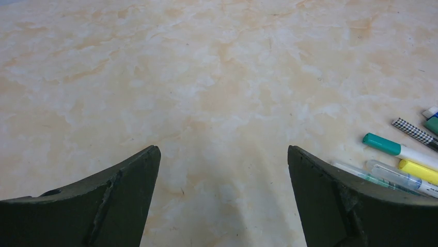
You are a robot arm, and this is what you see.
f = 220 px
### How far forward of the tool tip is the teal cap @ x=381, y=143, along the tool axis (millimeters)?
Around 41 mm to go.

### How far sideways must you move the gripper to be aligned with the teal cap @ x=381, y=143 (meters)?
Estimate: 0.153 m to the right.

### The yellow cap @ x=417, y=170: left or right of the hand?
Easy: right.

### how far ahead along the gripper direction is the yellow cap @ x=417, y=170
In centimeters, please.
Around 1.6 cm forward.

